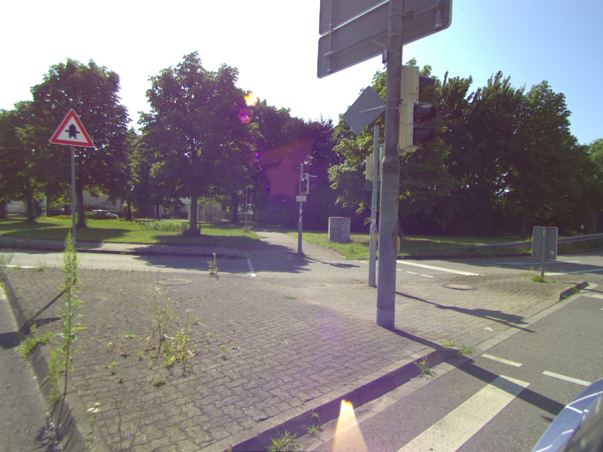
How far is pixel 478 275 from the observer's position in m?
9.74

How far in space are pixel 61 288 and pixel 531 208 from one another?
30784 millimetres

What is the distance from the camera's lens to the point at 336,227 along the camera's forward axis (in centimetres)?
2006

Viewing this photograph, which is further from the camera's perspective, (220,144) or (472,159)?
(472,159)

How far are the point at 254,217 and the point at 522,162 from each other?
3307 cm

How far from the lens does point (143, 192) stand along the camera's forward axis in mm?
40810

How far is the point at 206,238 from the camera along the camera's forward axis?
18.7m

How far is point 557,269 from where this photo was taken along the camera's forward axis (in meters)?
12.0

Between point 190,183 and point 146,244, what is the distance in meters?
3.73

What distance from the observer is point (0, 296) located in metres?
6.46

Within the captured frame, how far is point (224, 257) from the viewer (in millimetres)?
14048

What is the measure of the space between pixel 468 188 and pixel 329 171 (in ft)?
40.0

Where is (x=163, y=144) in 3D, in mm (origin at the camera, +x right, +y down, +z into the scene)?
(-7115, -4018, 18759)

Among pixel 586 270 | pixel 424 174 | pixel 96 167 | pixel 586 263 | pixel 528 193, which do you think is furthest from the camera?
pixel 528 193

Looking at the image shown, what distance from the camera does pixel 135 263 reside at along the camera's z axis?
1175 cm

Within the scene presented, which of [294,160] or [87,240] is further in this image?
[294,160]

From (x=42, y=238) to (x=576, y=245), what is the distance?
27779 mm

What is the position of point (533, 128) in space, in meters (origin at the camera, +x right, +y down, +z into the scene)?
(17.66, -7.17, 29.70)

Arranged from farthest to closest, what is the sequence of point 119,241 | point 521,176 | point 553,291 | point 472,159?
1. point 521,176
2. point 472,159
3. point 119,241
4. point 553,291

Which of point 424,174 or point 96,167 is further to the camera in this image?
point 96,167

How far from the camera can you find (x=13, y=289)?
6.68 meters

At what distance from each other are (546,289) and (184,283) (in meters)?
7.41

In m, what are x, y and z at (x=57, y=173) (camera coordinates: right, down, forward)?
(-16.33, -3.40, 23.95)
